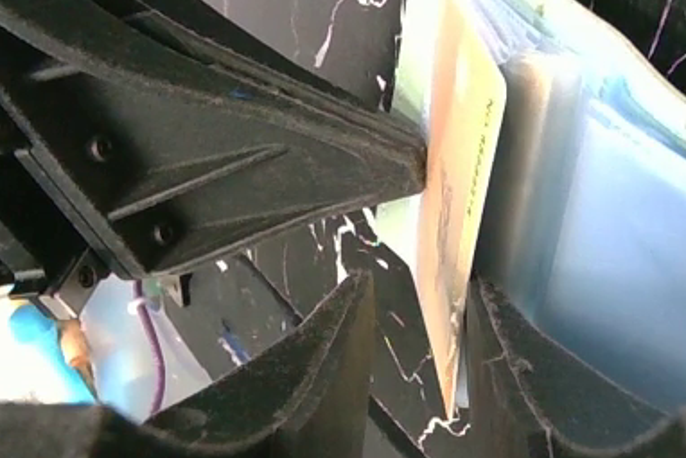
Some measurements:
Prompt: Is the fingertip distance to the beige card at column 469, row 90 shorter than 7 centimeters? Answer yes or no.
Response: Yes.

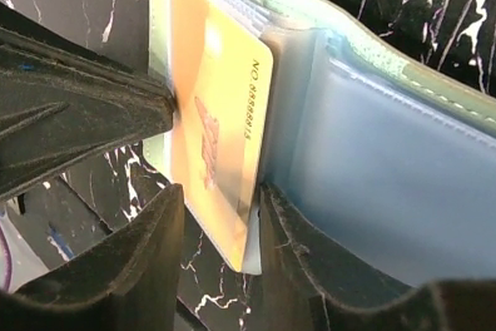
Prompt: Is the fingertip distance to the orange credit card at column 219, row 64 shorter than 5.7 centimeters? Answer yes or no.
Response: Yes.

